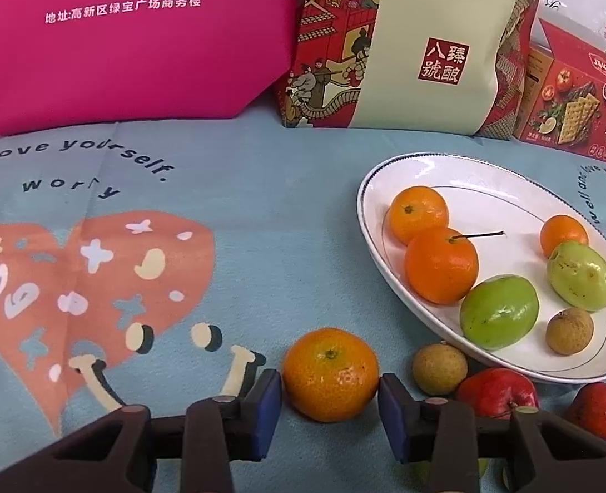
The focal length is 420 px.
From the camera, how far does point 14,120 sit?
270mm

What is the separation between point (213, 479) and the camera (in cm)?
6.4

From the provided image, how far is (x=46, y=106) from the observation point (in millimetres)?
276

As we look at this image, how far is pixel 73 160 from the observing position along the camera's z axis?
0.842 ft

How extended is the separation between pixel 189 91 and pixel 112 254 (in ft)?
0.57

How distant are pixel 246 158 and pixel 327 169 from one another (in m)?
0.06

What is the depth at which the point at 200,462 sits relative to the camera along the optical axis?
69 millimetres

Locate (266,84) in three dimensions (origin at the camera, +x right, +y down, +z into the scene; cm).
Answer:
(-3.1, -13.5, 32.7)

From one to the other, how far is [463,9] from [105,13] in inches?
11.31

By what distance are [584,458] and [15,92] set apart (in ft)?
1.28

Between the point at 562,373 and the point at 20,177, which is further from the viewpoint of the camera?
the point at 20,177

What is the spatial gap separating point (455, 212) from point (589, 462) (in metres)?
0.24

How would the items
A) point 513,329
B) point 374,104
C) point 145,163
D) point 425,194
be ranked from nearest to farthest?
point 513,329 → point 425,194 → point 145,163 → point 374,104

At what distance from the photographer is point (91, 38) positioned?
26.5cm

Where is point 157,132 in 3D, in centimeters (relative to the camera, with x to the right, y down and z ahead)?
(-11.5, -9.1, 30.5)

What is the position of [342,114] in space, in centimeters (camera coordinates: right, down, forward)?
(3.4, -11.7, 35.3)

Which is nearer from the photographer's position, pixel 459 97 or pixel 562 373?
pixel 562 373

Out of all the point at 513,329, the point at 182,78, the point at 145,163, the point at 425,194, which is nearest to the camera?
the point at 513,329

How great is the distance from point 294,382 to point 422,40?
29.4 cm

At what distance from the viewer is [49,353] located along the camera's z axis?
0.479ft

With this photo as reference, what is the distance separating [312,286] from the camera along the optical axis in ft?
0.68

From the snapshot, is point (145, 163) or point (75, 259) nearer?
point (75, 259)

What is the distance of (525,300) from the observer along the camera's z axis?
17.8 centimetres
